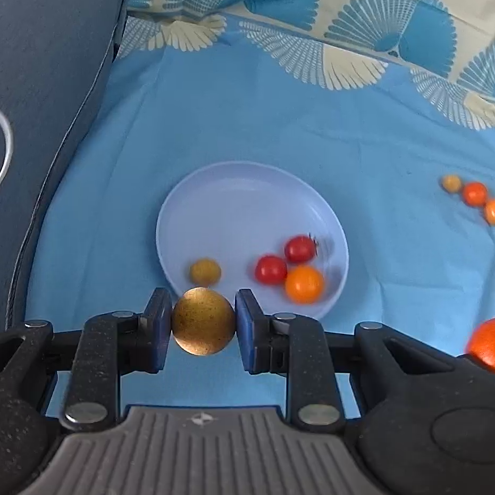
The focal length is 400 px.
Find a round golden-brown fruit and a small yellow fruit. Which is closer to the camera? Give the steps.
Round golden-brown fruit: at (203, 328), depth: about 12.7 cm
Small yellow fruit: at (205, 271), depth: about 35.6 cm
Compare the depths: 12.7 < 35.6
Closer: round golden-brown fruit
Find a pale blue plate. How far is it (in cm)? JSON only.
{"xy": [216, 198], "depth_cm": 41.8}
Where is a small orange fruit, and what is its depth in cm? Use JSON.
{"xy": [304, 285], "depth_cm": 35.0}
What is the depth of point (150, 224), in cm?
39.4
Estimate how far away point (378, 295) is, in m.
0.384
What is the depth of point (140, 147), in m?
0.450
